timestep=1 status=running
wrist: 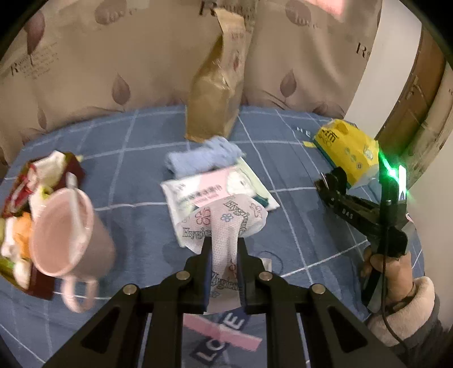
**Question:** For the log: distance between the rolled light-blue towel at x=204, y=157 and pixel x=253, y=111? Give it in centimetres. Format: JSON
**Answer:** {"answer_cm": 26.8}

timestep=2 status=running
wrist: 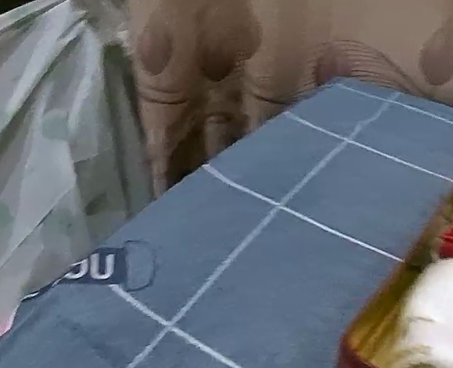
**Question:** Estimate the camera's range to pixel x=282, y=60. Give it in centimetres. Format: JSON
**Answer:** {"answer_cm": 54.8}

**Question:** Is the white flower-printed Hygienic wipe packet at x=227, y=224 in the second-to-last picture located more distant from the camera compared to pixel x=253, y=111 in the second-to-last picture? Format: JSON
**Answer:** {"answer": false}

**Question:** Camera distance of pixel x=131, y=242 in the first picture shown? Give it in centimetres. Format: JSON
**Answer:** {"answer_cm": 18.8}

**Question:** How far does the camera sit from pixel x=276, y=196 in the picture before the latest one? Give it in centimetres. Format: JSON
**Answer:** {"answer_cm": 25.8}

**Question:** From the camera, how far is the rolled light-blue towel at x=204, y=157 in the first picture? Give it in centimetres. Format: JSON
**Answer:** {"answer_cm": 23.1}

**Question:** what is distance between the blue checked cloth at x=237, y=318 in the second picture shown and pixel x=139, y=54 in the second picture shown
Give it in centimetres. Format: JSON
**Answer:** {"answer_cm": 43.4}

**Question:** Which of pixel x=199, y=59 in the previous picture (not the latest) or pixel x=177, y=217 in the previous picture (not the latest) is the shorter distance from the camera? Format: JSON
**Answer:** {"answer": "pixel x=177, y=217 in the previous picture (not the latest)"}

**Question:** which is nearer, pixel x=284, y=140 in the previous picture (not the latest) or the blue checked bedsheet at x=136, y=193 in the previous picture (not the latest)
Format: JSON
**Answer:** {"answer": "blue checked bedsheet at x=136, y=193 in the previous picture (not the latest)"}

